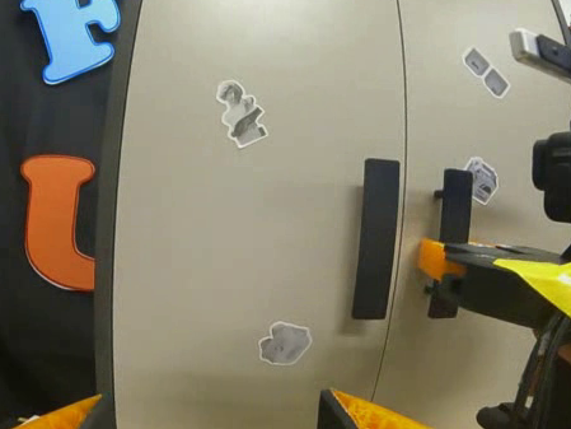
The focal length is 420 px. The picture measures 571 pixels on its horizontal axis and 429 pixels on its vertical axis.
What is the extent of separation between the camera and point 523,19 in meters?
0.379

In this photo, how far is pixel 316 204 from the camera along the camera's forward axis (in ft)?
1.095

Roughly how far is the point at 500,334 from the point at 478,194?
169 millimetres

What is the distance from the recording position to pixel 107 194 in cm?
30.0

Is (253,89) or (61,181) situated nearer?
(253,89)

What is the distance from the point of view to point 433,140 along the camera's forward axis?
0.351 metres

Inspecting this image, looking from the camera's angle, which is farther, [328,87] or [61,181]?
[61,181]

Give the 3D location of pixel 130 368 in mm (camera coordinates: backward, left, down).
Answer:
(-309, 130, 151)

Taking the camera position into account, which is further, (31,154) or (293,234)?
(31,154)

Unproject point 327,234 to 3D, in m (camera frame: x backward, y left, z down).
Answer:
(-0.336, -0.035, 0.019)

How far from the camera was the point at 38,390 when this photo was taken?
62.4 centimetres

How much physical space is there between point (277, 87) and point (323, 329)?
0.774 feet

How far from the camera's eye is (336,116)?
0.336 metres

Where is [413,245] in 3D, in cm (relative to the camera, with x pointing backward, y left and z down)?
(-34.8, -11.5, 3.0)

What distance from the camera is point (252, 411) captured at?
32.8cm

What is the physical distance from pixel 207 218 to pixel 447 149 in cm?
22.7

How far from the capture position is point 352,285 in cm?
34.0

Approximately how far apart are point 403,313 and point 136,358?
240 millimetres

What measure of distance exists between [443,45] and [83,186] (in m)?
0.620

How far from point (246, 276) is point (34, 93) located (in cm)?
64.8

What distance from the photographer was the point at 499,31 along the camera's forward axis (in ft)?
1.208
